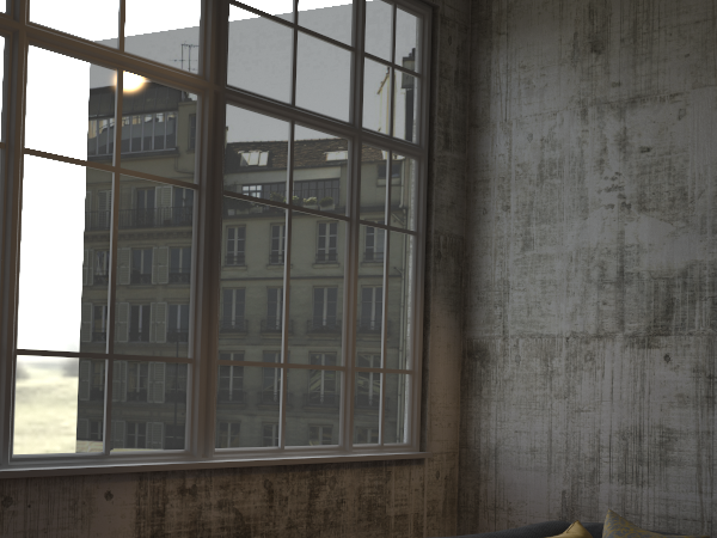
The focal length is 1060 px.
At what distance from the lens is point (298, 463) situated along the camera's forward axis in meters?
6.70

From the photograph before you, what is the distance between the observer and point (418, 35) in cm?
813

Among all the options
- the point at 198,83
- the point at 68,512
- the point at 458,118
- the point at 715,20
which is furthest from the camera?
the point at 458,118

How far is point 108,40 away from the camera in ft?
19.7

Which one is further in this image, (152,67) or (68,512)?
(152,67)

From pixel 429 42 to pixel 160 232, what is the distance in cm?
300

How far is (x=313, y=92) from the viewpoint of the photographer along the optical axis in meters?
7.22

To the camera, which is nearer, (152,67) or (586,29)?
(152,67)

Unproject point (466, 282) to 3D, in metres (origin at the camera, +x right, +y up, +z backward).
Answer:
(0.84, -0.11, -8.27)

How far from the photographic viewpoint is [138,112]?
20.1 feet

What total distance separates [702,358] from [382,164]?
260 centimetres

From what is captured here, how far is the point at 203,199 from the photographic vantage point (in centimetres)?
640

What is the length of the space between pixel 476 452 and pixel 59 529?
3.56m

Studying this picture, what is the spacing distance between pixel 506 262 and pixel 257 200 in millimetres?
2207

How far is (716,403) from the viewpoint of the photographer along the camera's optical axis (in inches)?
269

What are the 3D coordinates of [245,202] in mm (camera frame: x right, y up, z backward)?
(-706, 411, -6696)

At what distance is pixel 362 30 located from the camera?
7.58 meters

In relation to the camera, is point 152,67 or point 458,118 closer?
point 152,67

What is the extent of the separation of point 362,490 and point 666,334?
2.33 m

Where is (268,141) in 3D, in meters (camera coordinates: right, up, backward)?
(-0.58, 0.81, -6.88)

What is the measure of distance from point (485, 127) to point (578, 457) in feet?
8.67

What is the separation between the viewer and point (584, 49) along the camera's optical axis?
780 cm

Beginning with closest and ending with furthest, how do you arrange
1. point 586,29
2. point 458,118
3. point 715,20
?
point 715,20 → point 586,29 → point 458,118
